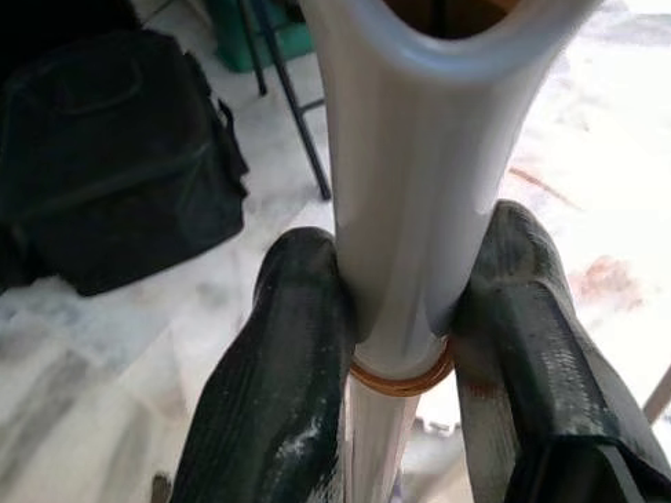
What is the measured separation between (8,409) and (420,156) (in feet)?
3.344

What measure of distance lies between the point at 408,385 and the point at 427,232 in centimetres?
4.5

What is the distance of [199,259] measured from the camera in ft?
3.329

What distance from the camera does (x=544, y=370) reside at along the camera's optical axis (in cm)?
6.1

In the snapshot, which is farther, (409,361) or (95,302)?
(95,302)

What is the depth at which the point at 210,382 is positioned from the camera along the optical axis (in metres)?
0.067

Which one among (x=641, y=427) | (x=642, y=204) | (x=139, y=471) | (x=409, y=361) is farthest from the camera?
(x=642, y=204)

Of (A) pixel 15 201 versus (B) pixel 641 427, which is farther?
(A) pixel 15 201

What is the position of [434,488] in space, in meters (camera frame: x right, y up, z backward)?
(0.132, -0.315, -0.742)

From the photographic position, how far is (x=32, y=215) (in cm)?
83.3

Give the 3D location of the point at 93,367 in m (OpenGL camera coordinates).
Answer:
(-0.393, -0.187, -0.915)

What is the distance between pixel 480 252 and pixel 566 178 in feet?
3.357

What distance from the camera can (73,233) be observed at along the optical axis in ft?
2.890

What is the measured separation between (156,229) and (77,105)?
27.7 centimetres

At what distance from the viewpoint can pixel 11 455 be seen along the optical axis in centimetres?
85.4

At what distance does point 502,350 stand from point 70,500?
0.907m

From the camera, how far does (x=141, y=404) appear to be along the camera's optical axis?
0.870 metres

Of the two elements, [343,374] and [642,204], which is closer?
[343,374]

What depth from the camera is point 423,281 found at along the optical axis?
77 mm

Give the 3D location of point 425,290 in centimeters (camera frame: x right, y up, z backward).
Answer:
(1.3, -0.5, -7.8)

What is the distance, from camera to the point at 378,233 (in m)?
0.071

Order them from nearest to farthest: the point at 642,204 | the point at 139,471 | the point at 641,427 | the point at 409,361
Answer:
1. the point at 641,427
2. the point at 409,361
3. the point at 139,471
4. the point at 642,204

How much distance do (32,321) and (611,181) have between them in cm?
106.5
